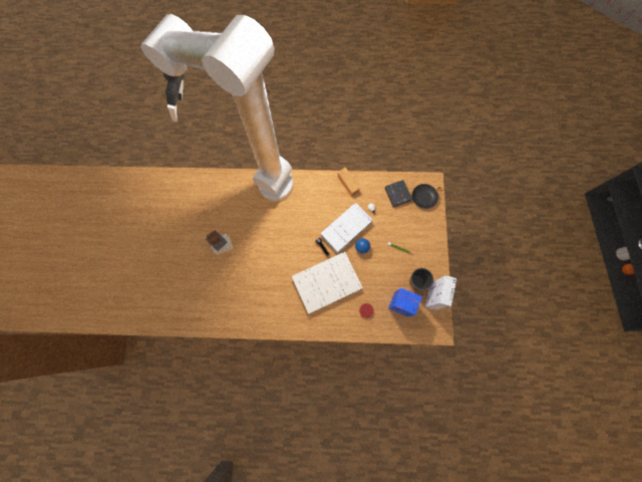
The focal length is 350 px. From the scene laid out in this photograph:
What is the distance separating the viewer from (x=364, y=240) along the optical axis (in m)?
1.247

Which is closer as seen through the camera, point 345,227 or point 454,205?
point 345,227

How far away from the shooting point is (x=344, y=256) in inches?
49.62

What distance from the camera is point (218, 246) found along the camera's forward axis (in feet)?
4.021

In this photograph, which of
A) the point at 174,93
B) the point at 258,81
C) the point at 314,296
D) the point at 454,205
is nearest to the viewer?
the point at 258,81

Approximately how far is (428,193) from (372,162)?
1.102 meters

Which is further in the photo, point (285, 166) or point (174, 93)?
point (285, 166)

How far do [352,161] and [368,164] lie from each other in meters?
0.110

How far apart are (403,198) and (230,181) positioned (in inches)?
26.43

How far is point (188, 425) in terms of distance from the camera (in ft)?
6.527

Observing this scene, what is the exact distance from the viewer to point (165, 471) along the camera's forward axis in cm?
193.3

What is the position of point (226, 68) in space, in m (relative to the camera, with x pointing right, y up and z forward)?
(-0.181, 0.329, 0.672)

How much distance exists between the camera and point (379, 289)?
1.254 m

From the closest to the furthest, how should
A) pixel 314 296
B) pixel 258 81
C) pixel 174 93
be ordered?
pixel 258 81 → pixel 174 93 → pixel 314 296

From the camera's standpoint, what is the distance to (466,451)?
192.5 centimetres

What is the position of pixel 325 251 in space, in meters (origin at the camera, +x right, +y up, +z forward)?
(0.016, -0.038, 1.275)

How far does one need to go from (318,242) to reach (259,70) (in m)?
0.674

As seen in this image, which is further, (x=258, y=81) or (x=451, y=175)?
(x=451, y=175)

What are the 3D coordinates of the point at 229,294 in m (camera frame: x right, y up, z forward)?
(-0.330, -0.193, 1.261)

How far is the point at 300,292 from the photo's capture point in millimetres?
1231

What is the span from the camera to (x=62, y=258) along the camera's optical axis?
1310 mm

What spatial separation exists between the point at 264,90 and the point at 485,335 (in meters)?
1.908

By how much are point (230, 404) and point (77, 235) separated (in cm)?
124.0
